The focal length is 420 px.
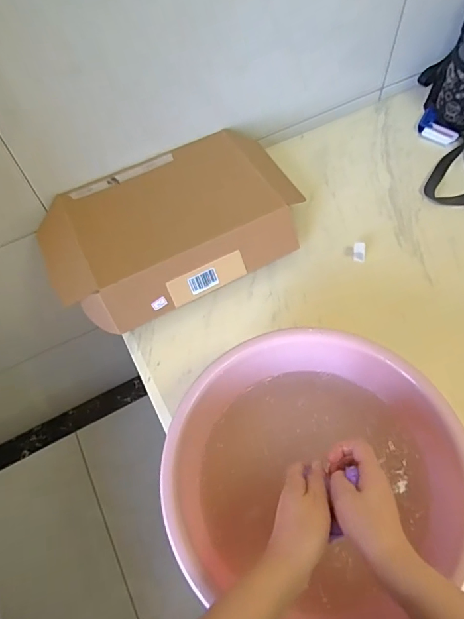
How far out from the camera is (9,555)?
4.099 ft

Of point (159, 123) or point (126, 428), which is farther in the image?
point (126, 428)

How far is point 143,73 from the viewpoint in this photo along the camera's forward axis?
0.698 m

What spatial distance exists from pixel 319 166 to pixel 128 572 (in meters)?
1.203

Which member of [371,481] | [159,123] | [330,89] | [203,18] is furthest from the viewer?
[330,89]

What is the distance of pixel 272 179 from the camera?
2.511 feet

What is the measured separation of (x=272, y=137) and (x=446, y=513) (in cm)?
75.3

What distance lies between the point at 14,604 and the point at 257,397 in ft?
3.639

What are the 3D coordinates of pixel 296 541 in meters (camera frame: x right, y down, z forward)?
(0.060, 0.214, 0.392)

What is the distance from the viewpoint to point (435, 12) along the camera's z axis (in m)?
0.851

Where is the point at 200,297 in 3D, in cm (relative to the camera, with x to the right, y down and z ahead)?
(-5.5, -2.0, 74.0)

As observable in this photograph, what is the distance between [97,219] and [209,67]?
32.9cm

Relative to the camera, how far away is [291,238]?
0.749 m

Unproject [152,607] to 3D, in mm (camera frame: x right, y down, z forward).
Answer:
(-220, 820, 1167)

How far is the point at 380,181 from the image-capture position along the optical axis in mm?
863

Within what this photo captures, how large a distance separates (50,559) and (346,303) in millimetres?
1226

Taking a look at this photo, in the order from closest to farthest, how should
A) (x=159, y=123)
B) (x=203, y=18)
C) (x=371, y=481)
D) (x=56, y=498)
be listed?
(x=371, y=481)
(x=203, y=18)
(x=159, y=123)
(x=56, y=498)

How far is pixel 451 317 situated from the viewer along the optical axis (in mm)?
708

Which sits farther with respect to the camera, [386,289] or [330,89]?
[330,89]

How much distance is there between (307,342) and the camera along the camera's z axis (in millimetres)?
566

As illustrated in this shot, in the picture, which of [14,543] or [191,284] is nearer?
[191,284]

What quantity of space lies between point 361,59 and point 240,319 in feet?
1.993

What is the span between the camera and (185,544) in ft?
1.472
